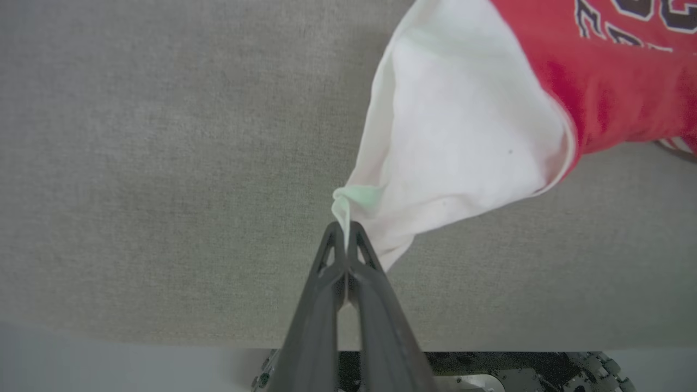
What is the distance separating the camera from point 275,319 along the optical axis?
174 millimetres

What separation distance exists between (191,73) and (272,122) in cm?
5.6

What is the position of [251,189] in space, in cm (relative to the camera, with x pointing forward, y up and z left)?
(16.1, -0.3, 5.8)

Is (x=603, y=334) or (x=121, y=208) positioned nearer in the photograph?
(x=121, y=208)

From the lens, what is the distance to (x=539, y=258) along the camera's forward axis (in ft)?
0.598

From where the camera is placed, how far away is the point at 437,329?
18.1 centimetres

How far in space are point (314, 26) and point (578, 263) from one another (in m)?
0.245

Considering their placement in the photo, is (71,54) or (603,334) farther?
(603,334)

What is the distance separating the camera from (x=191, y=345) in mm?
174

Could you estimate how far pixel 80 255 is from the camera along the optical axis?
6.15 inches

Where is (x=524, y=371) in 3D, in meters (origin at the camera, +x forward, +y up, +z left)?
(0.417, -0.309, -0.293)

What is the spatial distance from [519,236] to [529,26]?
137 millimetres

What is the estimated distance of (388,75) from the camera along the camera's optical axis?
149mm

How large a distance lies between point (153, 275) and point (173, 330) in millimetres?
40

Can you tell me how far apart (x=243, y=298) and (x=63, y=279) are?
0.114 m

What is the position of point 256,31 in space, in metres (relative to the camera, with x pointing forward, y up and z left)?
(0.159, 0.093, 0.055)

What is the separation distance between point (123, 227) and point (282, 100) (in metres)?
0.124

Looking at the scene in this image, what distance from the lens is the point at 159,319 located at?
168 mm

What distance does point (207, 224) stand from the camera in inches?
6.35

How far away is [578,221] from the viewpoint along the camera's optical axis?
183 millimetres
